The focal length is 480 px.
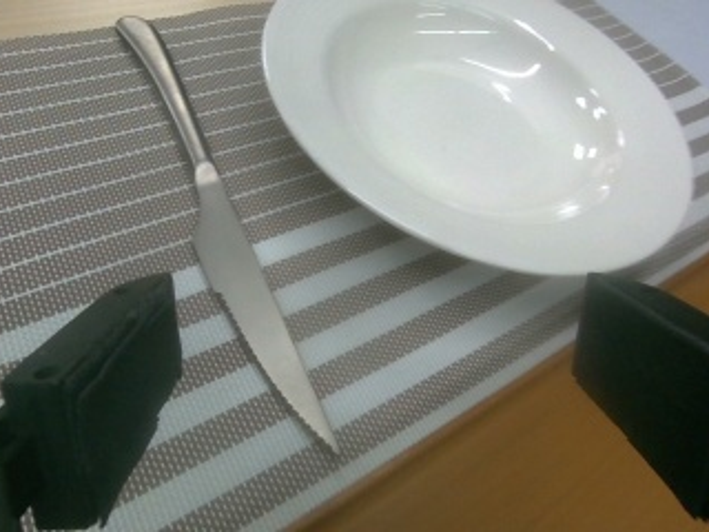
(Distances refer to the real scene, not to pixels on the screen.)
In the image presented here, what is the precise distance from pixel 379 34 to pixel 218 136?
0.348 ft

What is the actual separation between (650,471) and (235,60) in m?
0.257

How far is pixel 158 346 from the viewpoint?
81 millimetres

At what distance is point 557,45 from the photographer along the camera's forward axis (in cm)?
27.8

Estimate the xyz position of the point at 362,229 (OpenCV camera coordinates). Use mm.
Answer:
(3, -16, 210)

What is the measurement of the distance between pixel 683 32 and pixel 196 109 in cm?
38.5

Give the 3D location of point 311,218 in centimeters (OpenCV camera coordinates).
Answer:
(-1.9, -2.0, 20.7)

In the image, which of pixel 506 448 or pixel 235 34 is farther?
pixel 235 34

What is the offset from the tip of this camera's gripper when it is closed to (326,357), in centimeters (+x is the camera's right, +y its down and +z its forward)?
(-1.4, 2.6, 6.1)

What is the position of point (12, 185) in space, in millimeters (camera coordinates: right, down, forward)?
(-133, -31, 179)

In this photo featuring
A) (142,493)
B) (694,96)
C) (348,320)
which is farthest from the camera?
(694,96)

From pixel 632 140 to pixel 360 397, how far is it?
0.191 meters

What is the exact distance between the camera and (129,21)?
0.232 meters

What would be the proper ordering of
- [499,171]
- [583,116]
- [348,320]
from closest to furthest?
[348,320], [499,171], [583,116]

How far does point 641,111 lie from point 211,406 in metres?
0.253

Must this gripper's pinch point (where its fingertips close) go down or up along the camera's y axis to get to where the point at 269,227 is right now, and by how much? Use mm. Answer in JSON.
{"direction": "up", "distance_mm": 24}

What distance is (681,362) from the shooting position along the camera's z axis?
0.074 m

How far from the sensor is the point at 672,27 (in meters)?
0.384

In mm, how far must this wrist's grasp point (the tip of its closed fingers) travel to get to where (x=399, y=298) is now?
83

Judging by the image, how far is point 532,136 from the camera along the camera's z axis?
0.261 m

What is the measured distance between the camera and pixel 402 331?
0.618 feet

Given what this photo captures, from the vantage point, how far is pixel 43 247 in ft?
0.554

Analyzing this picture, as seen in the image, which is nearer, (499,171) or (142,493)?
(142,493)

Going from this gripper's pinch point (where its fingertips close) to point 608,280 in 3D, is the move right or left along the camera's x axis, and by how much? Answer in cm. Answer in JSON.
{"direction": "right", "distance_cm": 4.3}

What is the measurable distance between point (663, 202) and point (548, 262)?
0.080 m

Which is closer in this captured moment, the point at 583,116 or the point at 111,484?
the point at 111,484

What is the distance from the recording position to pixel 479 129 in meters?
0.255
